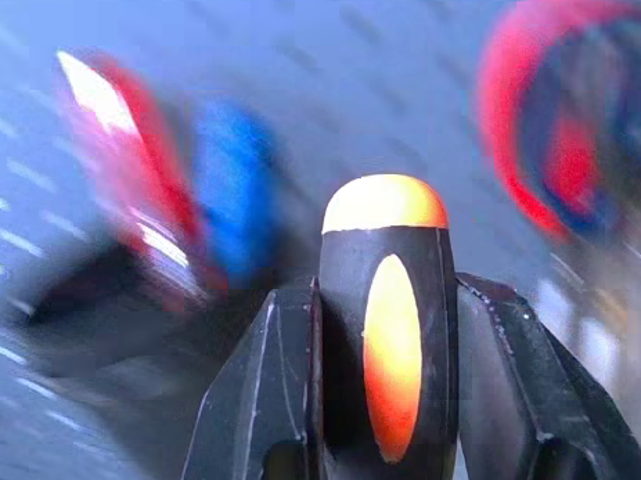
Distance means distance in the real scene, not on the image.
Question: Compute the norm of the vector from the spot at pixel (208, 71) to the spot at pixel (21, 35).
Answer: 7.6 cm

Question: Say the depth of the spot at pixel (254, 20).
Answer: 20.8 cm

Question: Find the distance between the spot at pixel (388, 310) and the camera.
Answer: 8.6 cm

